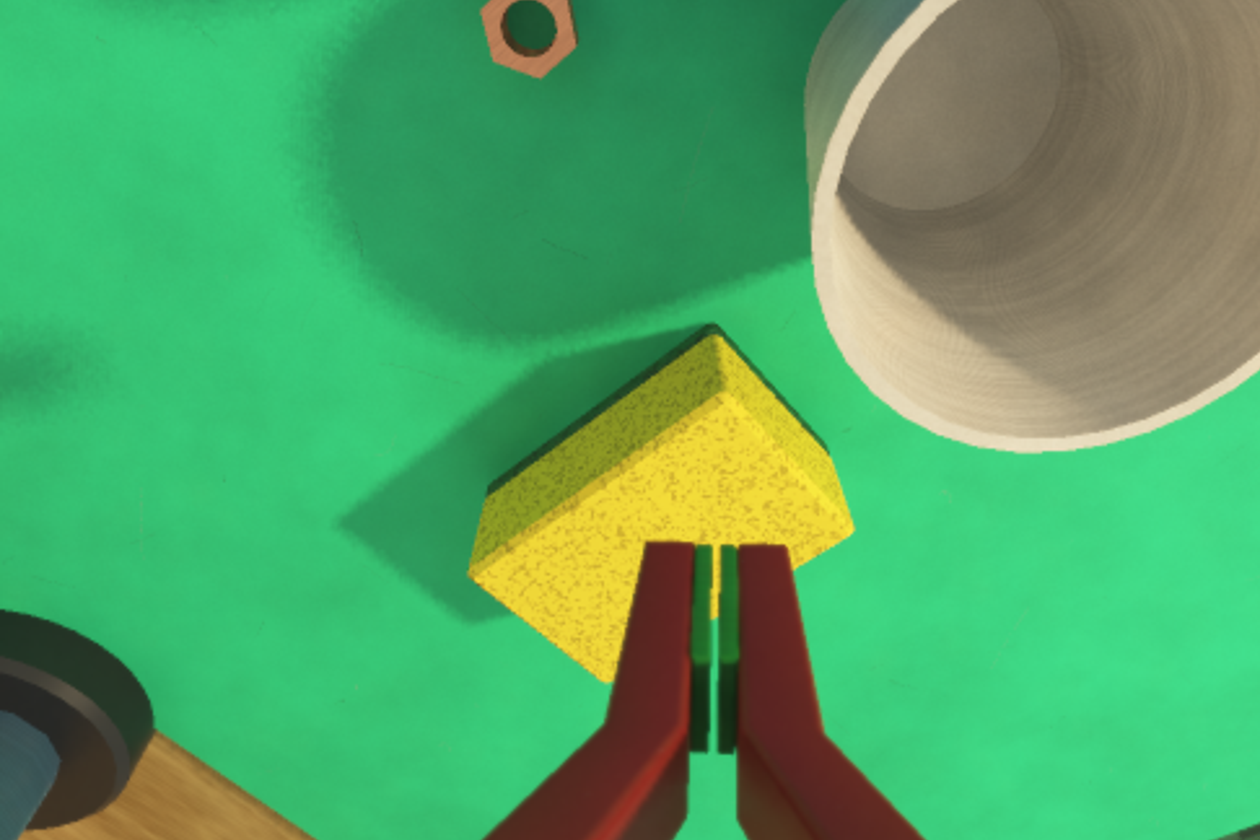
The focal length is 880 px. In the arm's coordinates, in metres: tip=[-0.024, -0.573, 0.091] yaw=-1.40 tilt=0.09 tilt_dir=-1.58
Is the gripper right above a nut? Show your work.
Nut: pixel (504, 37)
Spot straight below the gripper: (675, 234)
Gap right in the image: about -0.038 m
Gap up in the image: about 0.051 m
Image right, in the arm's axes = (cos(yaw), sin(yaw)) = (cos(-1.40), sin(-1.40)) = (0.170, -0.985)
Image up, in the arm's axes = (-sin(yaw), cos(yaw)) = (0.985, 0.170)
Move = gap right * image right + gap up * image up = -0.038 * (0.170, -0.985) + 0.051 * (0.985, 0.170) = (0.044, 0.046) m
Target = tip + move = (-0.024, -0.573) + (0.044, 0.046) = (0.020, -0.527) m
Distance to move = sqrt(0.044^2 + 0.046^2) = 0.064 m
Lined up (within 0.02 m)? 0.064 >= 0.02, so no
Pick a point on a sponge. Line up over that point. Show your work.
Sponge: pixel (662, 480)
Spot straight below the gripper: (675, 234)
Gap right in the image: about -0.006 m
Gap up in the image: about -0.050 m
Image right, in the arm's axes = (cos(yaw), sin(yaw)) = (cos(-1.40), sin(-1.40)) = (0.170, -0.985)
Image up, in the arm's axes = (-sin(yaw), cos(yaw)) = (0.985, 0.170)
Move = gap right * image right + gap up * image up = -0.006 * (0.170, -0.985) + (-0.050) * (0.985, 0.170) = (-0.050, -0.003) m
Target = tip + move = (-0.024, -0.573) + (-0.050, -0.003) = (-0.074, -0.576) m
Distance to move = sqrt((-0.050)^2 + (-0.003)^2) = 0.050 m
Lined up already (within 0.02 m)? 0.050 >= 0.02, so no
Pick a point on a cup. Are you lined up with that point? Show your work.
Cup: pixel (1074, 169)
Spot straight below the gripper: (675, 234)
Gap right in the image: about 0.092 m
Gap up in the image: about 0.021 m
Image right, in the arm's axes = (cos(yaw), sin(yaw)) = (cos(-1.40), sin(-1.40)) = (0.170, -0.985)
Image up, in the arm's axes = (-sin(yaw), cos(yaw)) = (0.985, 0.170)
Move = gap right * image right + gap up * image up = 0.092 * (0.170, -0.985) + 0.021 * (0.985, 0.170) = (0.036, -0.087) m
Target = tip + move = (-0.024, -0.573) + (0.036, -0.087) = (0.012, -0.660) m
Distance to move = sqrt(0.036^2 + (-0.087)^2) = 0.094 m
Lined up (within 0.02 m)? 0.094 >= 0.02, so no
